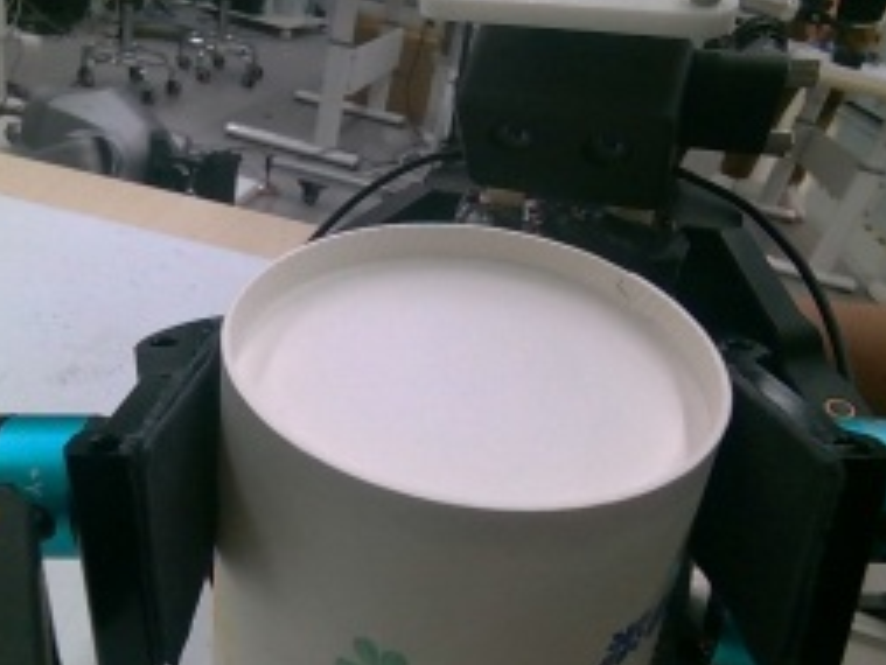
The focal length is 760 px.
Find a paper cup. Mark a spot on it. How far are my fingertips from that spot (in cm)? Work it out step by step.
Where the fingertips would meet: at (439, 416), depth ~ 11.4 cm
Paper cup: at (474, 393), depth ~ 7.3 cm
Ahead = object depth - fingertip depth = 7.3 - 11.4 = -4.1 cm
Right of the fingertips ~ 0.0 cm
Down from the fingertips ~ -0.5 cm
Total distance = sqrt(ahead**2 + right**2 + down**2) = sqrt((-4.1)**2 + 0.0**2 + (-0.5)**2) = 4.1 cm
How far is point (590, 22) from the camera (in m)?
0.129
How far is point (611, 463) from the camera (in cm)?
6.7
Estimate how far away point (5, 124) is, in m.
2.211
